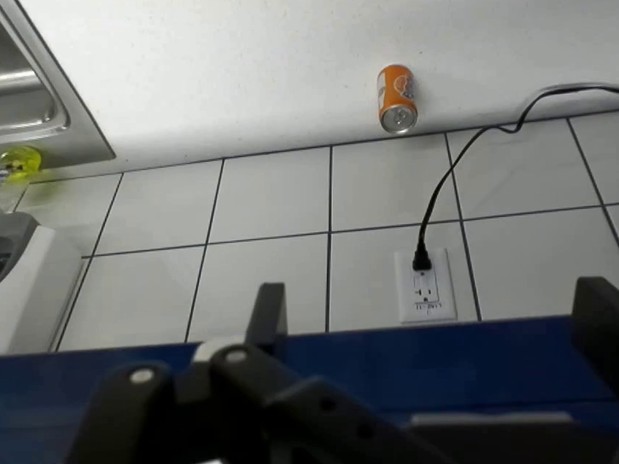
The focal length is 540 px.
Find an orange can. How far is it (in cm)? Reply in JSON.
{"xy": [393, 81], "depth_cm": 80.0}
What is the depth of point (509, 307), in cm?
67.0
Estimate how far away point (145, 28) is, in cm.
79.4
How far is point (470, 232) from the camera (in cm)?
76.0
